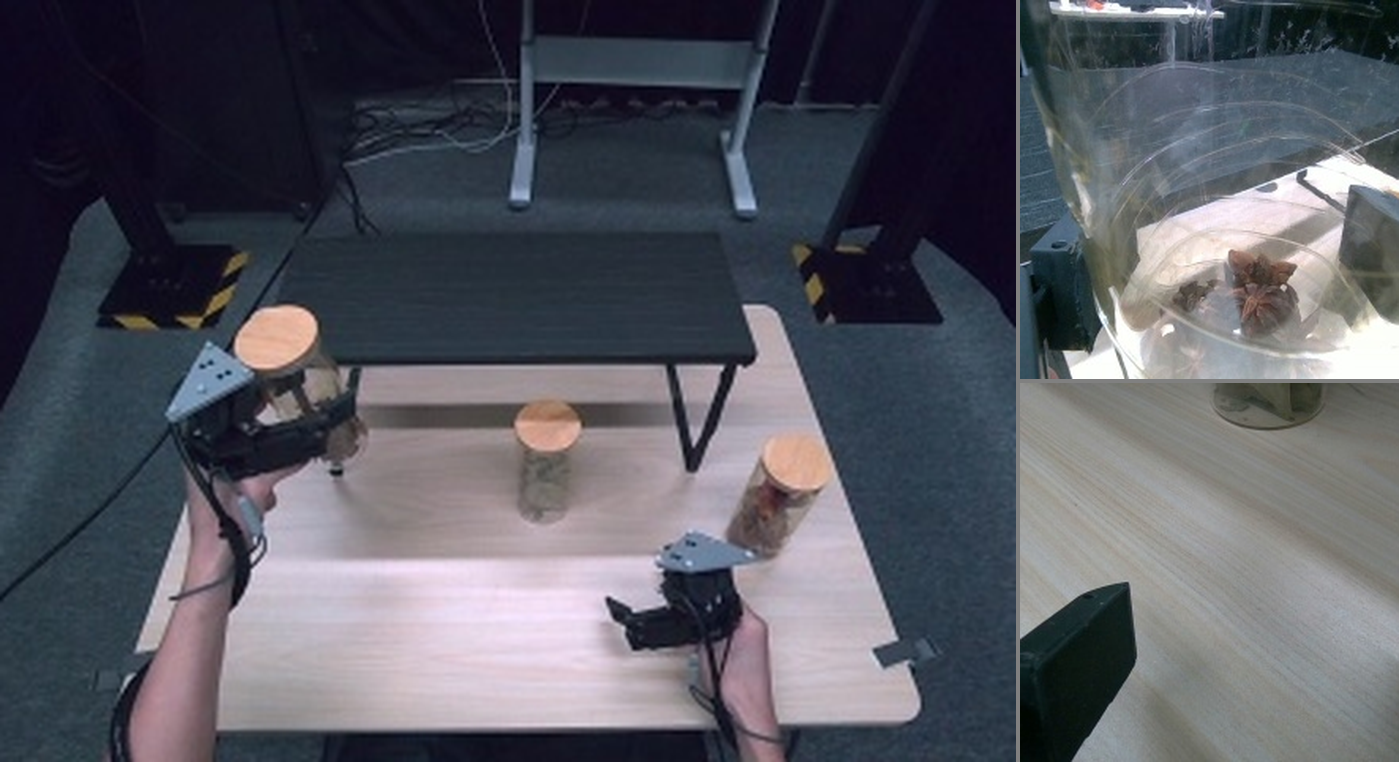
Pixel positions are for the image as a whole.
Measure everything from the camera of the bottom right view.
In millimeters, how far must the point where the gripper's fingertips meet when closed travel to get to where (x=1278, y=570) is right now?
19

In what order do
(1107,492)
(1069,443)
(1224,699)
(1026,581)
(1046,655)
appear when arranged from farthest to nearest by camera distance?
(1069,443), (1107,492), (1026,581), (1224,699), (1046,655)

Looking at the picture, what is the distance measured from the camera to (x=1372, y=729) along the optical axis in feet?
0.305

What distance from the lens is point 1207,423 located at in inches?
7.23

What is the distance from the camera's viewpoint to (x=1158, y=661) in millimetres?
114

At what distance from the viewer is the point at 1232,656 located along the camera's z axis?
0.111m

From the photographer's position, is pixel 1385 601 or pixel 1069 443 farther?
pixel 1069 443

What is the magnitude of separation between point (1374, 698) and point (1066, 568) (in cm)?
11.9

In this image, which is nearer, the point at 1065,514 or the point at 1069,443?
the point at 1065,514

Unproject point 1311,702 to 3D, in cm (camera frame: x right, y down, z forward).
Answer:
(3.1, 3.9, 10.0)

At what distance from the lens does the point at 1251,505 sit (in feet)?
0.482

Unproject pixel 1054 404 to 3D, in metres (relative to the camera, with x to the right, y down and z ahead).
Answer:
(-0.086, -0.095, 0.208)

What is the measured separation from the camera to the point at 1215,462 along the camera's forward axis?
0.165 m

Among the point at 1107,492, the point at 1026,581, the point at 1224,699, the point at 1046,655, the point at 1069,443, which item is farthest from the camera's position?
the point at 1069,443

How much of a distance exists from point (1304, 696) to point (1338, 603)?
35 millimetres

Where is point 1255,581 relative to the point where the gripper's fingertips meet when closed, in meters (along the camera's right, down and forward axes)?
(-0.009, -0.003, 0.016)

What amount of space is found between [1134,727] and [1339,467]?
0.443ft

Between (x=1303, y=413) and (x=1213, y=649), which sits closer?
(x=1213, y=649)

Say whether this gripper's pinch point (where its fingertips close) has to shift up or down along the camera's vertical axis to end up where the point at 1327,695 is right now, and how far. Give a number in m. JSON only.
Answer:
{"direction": "down", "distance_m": 0.031}

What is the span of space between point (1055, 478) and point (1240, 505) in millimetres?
88

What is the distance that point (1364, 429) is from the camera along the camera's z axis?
0.167m

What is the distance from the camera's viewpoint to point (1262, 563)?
129 millimetres

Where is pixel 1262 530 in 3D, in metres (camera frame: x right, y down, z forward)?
(0.022, -0.017, 0.139)

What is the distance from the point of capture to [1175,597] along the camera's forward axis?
12.7 centimetres

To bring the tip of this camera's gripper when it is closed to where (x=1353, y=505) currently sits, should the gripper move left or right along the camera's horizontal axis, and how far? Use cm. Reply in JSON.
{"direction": "right", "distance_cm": 3.6}

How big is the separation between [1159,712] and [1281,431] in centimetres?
14.3
